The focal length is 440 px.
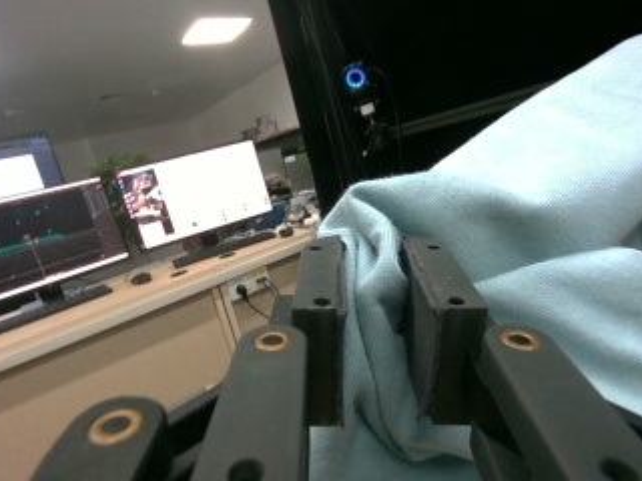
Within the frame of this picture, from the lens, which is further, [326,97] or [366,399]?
[326,97]

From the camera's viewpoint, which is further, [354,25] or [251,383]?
[354,25]

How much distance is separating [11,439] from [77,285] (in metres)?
0.707

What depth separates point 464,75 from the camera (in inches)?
44.60

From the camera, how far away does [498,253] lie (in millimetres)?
107

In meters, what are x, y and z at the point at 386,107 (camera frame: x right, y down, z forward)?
(0.206, -0.418, 1.352)

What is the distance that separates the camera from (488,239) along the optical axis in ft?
0.353

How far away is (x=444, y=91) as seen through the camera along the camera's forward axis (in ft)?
3.915

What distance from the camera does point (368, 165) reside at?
1425 mm

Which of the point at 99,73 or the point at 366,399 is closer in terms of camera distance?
the point at 366,399

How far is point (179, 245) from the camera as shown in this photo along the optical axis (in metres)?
1.932

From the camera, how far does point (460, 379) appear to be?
0.079 m

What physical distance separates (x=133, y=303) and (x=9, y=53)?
4014mm

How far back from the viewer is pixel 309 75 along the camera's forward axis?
56.73 inches

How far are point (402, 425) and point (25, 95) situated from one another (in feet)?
19.625

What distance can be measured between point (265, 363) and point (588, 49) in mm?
1098

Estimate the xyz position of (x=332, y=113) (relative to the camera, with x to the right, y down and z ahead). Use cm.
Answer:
(3.8, -41.7, 141.8)
